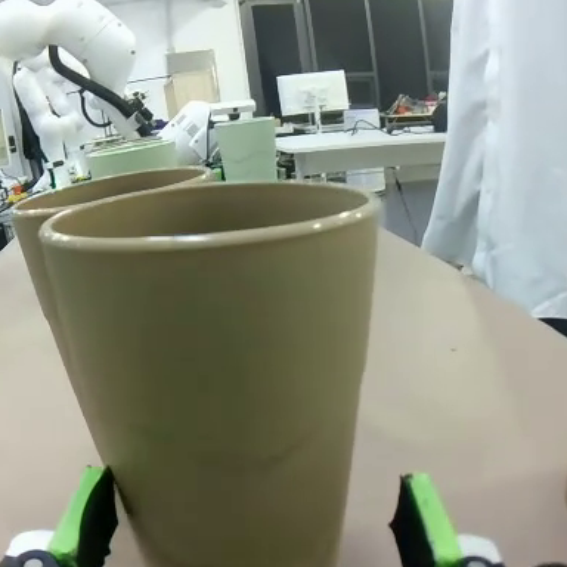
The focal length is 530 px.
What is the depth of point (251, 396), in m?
0.103
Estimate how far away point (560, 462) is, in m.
0.239
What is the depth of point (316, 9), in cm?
595.6
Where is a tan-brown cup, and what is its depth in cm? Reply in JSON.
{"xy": [216, 301], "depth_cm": 8.8}
